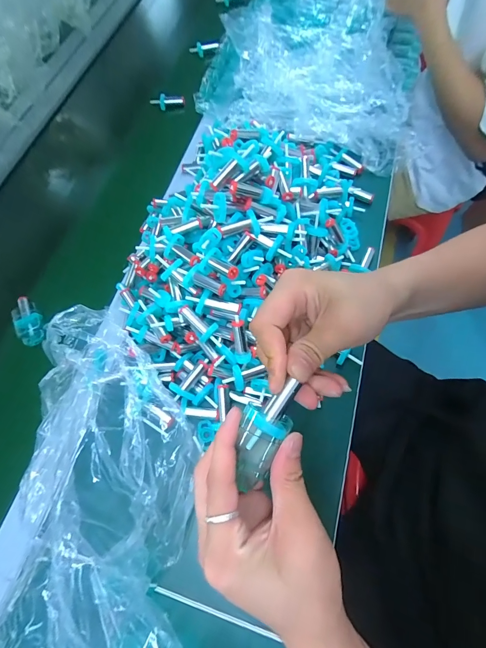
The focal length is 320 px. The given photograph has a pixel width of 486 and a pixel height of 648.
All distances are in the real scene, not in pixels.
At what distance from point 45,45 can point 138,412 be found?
0.86 metres

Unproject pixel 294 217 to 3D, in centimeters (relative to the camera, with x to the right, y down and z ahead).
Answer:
(6.5, -13.4, 40.2)

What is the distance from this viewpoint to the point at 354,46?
461mm

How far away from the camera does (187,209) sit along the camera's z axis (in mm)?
405

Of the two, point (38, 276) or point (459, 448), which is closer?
point (459, 448)

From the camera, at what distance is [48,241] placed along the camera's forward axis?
83.2 centimetres

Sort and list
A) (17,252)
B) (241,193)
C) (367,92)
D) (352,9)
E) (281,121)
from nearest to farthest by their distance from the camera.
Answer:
(241,193), (367,92), (281,121), (352,9), (17,252)

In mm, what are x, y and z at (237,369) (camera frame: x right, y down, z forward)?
(-6, 50, 349)

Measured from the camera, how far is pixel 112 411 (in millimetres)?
276

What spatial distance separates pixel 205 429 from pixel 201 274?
175mm

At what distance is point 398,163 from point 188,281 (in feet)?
1.25

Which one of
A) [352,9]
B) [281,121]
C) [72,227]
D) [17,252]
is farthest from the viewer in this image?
[72,227]

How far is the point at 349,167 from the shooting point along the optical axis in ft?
1.62

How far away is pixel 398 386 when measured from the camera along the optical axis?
0.48 meters

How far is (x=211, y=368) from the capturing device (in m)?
0.37

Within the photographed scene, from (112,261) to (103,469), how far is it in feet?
2.69

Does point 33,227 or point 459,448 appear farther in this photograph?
point 33,227

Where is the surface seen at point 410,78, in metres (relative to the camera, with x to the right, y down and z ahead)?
(0.301, -0.441, 0.573)

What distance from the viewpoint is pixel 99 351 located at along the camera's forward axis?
0.30 metres

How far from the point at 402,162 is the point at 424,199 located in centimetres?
27.2

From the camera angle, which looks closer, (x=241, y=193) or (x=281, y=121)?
(x=241, y=193)

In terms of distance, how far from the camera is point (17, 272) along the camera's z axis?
78.4 centimetres

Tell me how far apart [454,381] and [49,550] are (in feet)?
1.75
